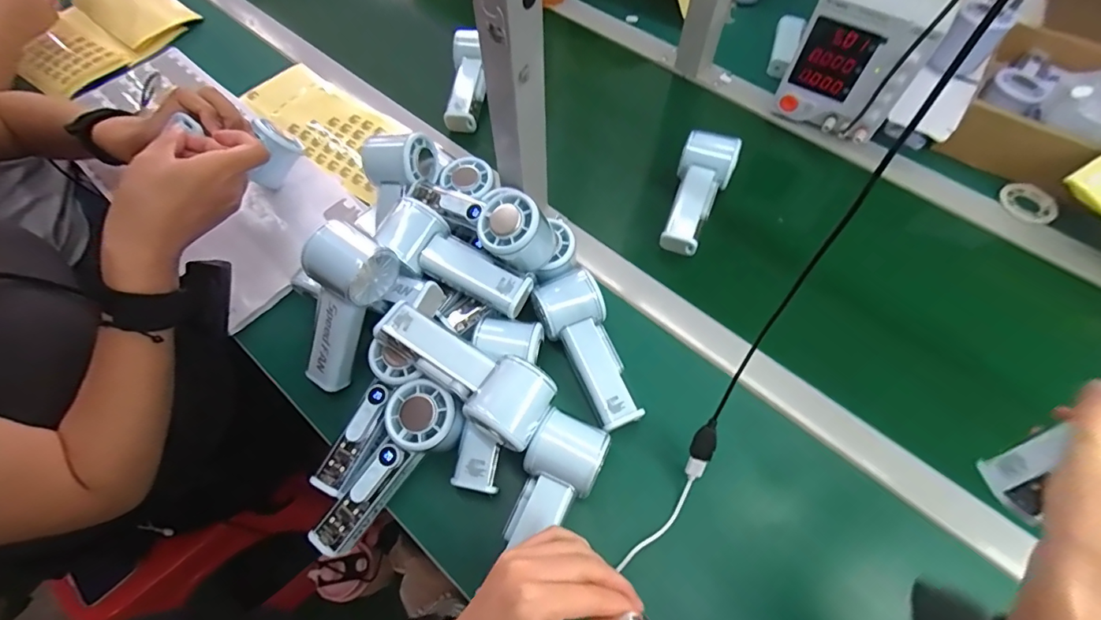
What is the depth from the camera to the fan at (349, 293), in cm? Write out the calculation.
Edges: (370, 237), (307, 377)
Physical size across the line of sight ≈ 13.6 cm
Apparent size = sqrt((370 - 307)^2 + (377 - 237)^2) = 154 px
Focal length ≈ 480 px
Depth = focal length * physical size / apparent size = 480 * 13.6 / 154 = 42.4 cm
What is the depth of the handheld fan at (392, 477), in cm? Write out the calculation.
Edges: (452, 394), (308, 540)
Physical size across the line of sight ≈ 17.1 cm
Apparent size = sqrt((452 - 308)^2 + (540 - 394)^2) = 205 px
Depth = focal length * physical size / apparent size = 480 * 17.1 / 205 = 40.0 cm
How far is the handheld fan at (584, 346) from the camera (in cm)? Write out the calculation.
Edges: (557, 276), (625, 425)
Physical size across the line of sight ≈ 15.4 cm
Apparent size = sqrt((625 - 557)^2 + (425 - 276)^2) = 164 px
Depth = focal length * physical size / apparent size = 480 * 15.4 / 164 = 45.1 cm
